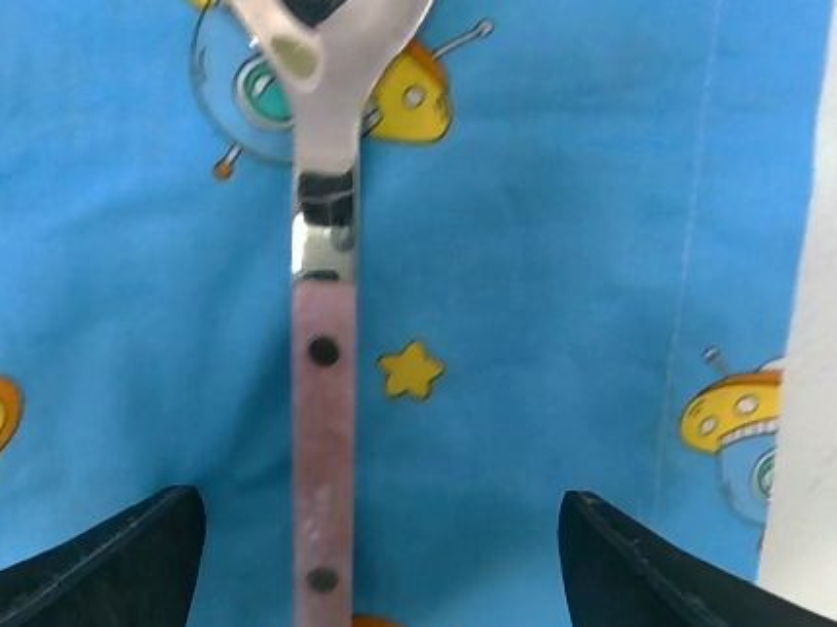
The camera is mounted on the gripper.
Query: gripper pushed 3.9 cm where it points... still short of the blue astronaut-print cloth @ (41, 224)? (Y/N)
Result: N
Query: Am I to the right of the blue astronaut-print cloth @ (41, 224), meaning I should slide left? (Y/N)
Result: Y
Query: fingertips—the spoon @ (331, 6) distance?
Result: It measures 8.9 cm.
